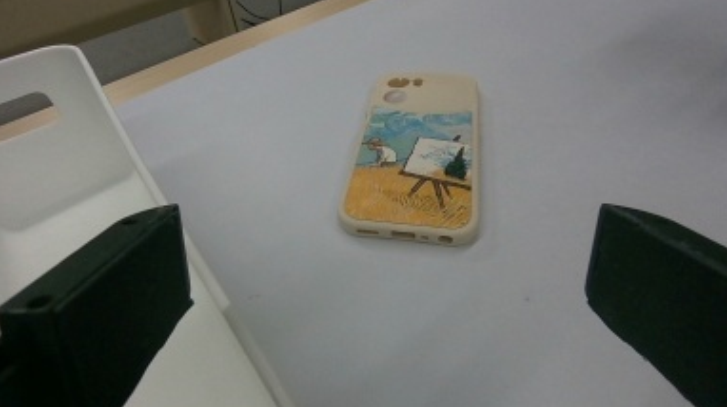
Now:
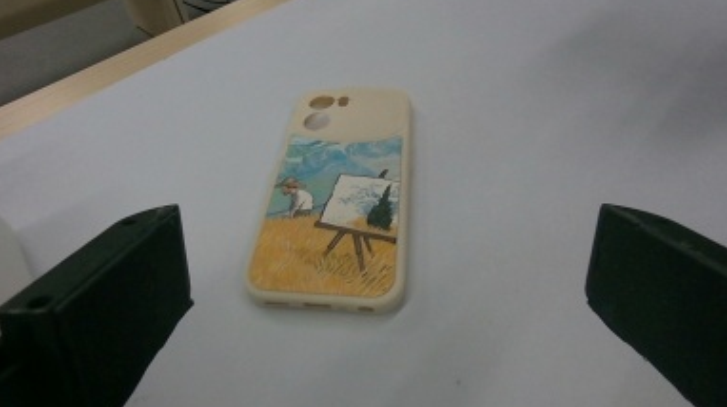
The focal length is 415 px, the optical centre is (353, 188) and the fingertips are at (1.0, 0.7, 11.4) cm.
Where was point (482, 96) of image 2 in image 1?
[542, 84]
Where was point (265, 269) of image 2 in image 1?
[357, 204]
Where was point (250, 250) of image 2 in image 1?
[343, 189]
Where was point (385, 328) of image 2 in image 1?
[461, 256]
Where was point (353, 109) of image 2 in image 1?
[427, 89]
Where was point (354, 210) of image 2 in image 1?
[433, 163]
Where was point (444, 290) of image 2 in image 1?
[513, 231]
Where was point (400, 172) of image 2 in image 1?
[471, 138]
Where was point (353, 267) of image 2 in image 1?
[434, 205]
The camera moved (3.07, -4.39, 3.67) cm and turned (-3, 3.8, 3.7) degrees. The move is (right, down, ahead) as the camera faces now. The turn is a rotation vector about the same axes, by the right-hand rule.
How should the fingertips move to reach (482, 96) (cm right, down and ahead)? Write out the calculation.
Match in image 1: (542, 84)
Lens distortion: small
With the camera's turn undone = (542, 84) rotated by (3, -3.8, -3.7) degrees = (505, 53)
Disparity in y = 53 - 96 = -43 px
Pixels from centre = 53 - 188 = -135 px
Depth = (focal length * move down - pixels from centre * move ahead) / disparity = (415 * (-4.39) - (-135) * 3.67) / (-43) = (-1821.85 - (-495.45)) / (-43) = -1326.4 / (-43) = 30.8 cm
Right of the camera = (x - centre x) * depth / focal length = (482 - 353) * 30.8 / 415 = 9.6 cm
Down from the camera = (y - centre y) * depth / focal length = (96 - 188) * 30.8 / 415 = -6.8 cm
Offset = (right, down, depth) - fingertips = (9.6, -6.8, 30.8) - (1.0, 0.7, 11.4) = (8.6, -7.5, 19.4) cm
Between the fingers? no
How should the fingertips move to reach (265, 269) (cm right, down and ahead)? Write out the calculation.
Match in image 1: (357, 204)
Lens distortion: small
With the camera's turn undone = (357, 204) rotated by (3, -3.8, -3.7) degrees = (330, 183)
Disparity in y = 183 - 269 = -86 px
Pixels from centre = 183 - 188 = -5 px
Depth = (focal length * move down - pixels from centre * move ahead) / disparity = (415 * (-4.39) - (-5) * 3.67) / (-86) = (-1821.85 - (-18.35)) / (-86) = -1803.5 / (-86) = 21.0 cm
Right of the camera = (x - centre x) * depth / focal length = (265 - 353) * 21.0 / 415 = -4.5 cm
Down from the camera = (y - centre y) * depth / focal length = (269 - 188) * 21.0 / 415 = 4.1 cm
Offset = (right, down, depth) - fingertips = (-4.5, 4.1, 21.0) - (1.0, 0.7, 11.4) = (-5.5, 3.4, 9.6) cm
Between the fingers? no
